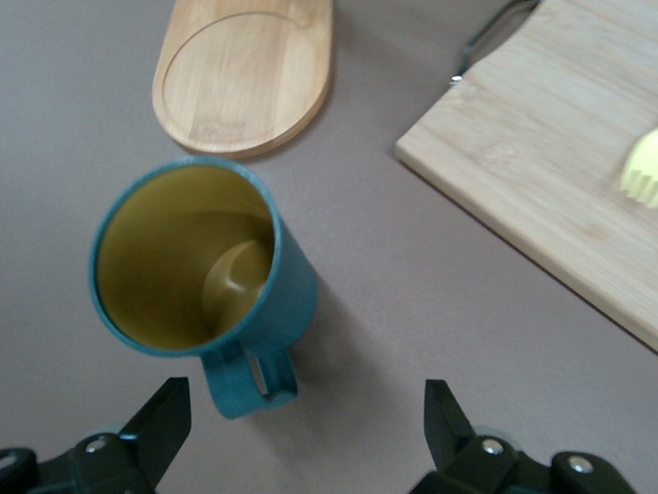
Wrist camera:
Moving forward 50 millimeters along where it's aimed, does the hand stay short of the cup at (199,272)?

Yes

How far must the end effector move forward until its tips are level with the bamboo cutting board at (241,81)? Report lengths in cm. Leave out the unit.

14.8

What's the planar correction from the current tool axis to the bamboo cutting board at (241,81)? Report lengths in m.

0.058 left, 0.176 up

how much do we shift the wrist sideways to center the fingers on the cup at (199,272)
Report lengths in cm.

6.5 left

